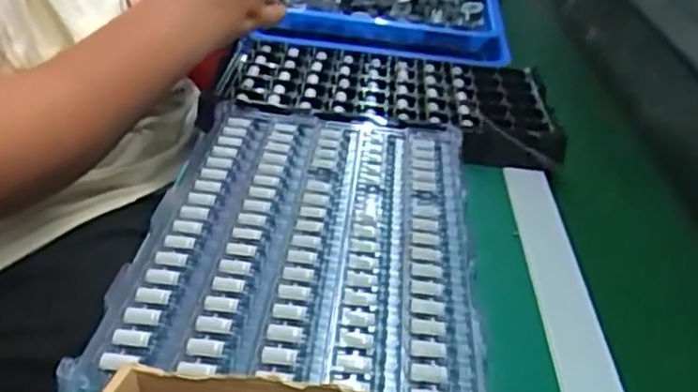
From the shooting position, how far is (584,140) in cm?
154.6

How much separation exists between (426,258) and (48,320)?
0.353 metres

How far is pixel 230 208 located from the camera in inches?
21.84

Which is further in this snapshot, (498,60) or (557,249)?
(498,60)

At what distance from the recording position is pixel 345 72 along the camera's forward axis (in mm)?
802

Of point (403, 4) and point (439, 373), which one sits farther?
point (403, 4)

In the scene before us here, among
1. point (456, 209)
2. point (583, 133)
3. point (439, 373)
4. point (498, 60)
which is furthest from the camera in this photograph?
point (583, 133)

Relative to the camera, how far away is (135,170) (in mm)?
748

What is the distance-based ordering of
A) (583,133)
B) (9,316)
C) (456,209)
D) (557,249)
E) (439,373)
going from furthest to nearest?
(583,133), (557,249), (9,316), (456,209), (439,373)

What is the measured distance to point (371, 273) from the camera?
1.605 feet

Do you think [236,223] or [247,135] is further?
[247,135]

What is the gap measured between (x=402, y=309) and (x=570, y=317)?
0.350m

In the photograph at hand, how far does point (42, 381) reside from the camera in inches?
26.01

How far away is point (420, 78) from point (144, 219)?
13.35 inches

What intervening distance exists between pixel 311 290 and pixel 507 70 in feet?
1.616

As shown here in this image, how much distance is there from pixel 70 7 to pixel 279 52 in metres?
0.258

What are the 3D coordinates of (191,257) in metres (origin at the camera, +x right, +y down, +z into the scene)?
(-0.107, 0.042, 0.492)

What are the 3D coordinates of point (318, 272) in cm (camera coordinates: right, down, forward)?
(-2.1, 5.2, 48.8)

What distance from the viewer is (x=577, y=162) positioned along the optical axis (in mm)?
1566

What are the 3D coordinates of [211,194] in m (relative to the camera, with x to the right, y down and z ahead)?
(-0.106, -0.001, 0.558)

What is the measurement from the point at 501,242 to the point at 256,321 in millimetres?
228

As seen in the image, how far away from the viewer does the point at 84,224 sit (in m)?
0.692

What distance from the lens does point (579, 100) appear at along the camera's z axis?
150.5 centimetres
